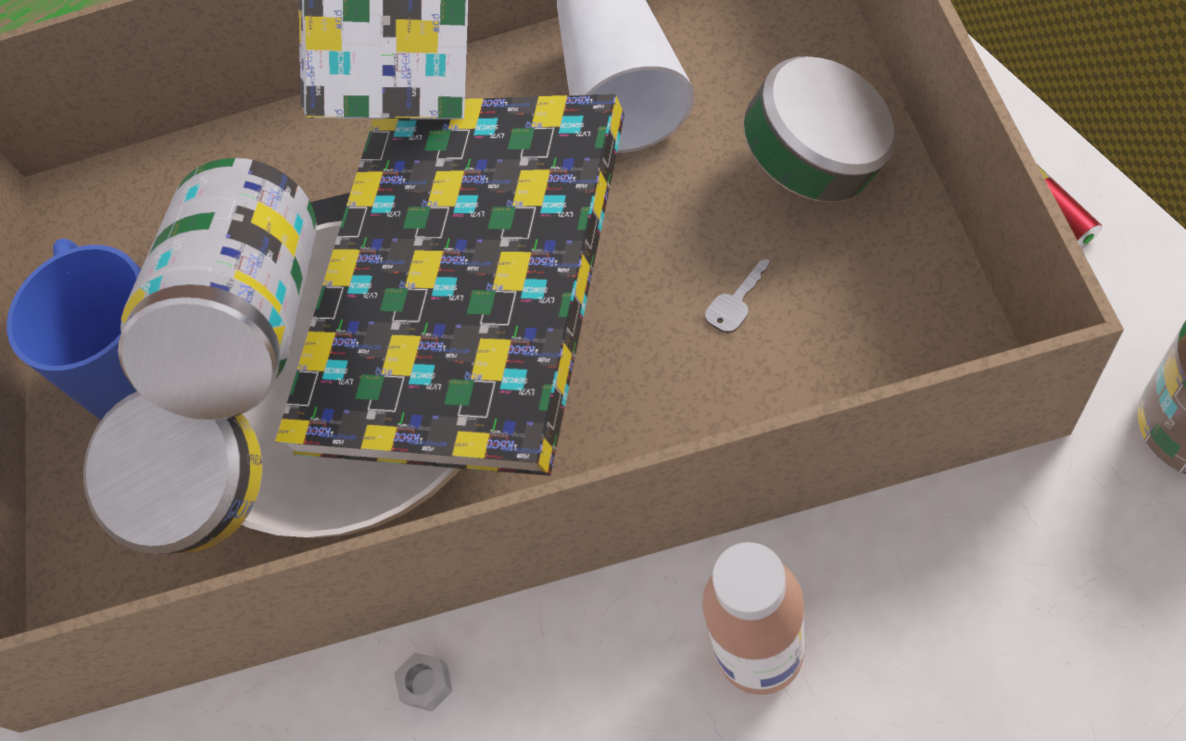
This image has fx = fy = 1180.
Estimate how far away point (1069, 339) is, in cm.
53.0
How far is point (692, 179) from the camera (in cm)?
74.4
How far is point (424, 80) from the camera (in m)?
0.662
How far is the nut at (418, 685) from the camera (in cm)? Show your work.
True size ≈ 2.9 cm
Opposite edges: (403, 701), (443, 661)
Apparent size = √((443 − 403)² + (701 − 661)²) = 57 px
Distance = focal length × true size / apparent size = 1180 × 2.9 / 57 = 60.0 cm
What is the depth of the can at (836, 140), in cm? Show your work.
True size ≈ 8.2 cm
Opposite edges: (759, 89), (879, 169)
Apparent size = √((879 − 759)² + (169 − 89)²) = 144 px
Distance = focal length × true size / apparent size = 1180 × 8.2 / 144 = 67.2 cm
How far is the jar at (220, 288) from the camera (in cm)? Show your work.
True size ≈ 7.7 cm
Opposite edges: (146, 256), (295, 321)
Apparent size = √((295 − 146)² + (321 − 256)²) = 163 px
Distance = focal length × true size / apparent size = 1180 × 7.7 / 163 = 55.7 cm
